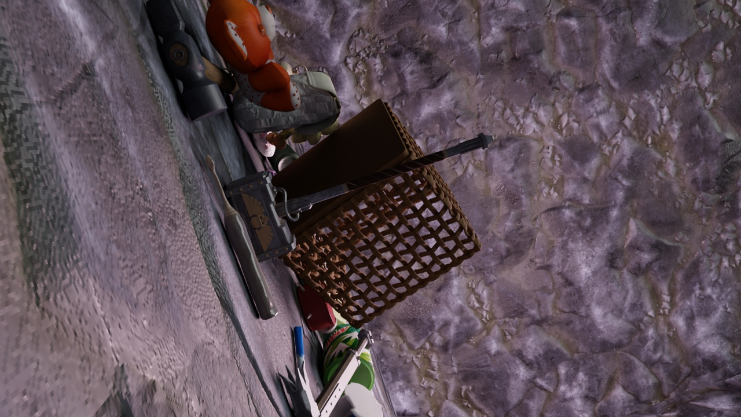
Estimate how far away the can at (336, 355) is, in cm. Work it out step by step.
Edges: (337, 320), (370, 389)
True size across the line of sight ≈ 13.1 cm
Apparent size = √((370 - 337)² + (389 - 320)²) = 76 px
Focal length ≈ 530 px
Distance = focal length × true size / apparent size = 530 × 13.1 / 76 = 91.4 cm
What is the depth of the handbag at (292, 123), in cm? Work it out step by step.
Edges: (232, 106), (340, 106)
True size across the line of sight ≈ 18.0 cm
Apparent size = 340 - 232 = 108 px
Distance = focal length × true size / apparent size = 530 × 18.0 / 108 = 88.3 cm
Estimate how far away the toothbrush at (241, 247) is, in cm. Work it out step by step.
Edges: (207, 155), (270, 318)
True size across the line of sight ≈ 18.5 cm
Apparent size = √((270 - 207)² + (318 - 155)²) = 175 px
Distance = focal length × true size / apparent size = 530 × 18.5 / 175 = 56.0 cm
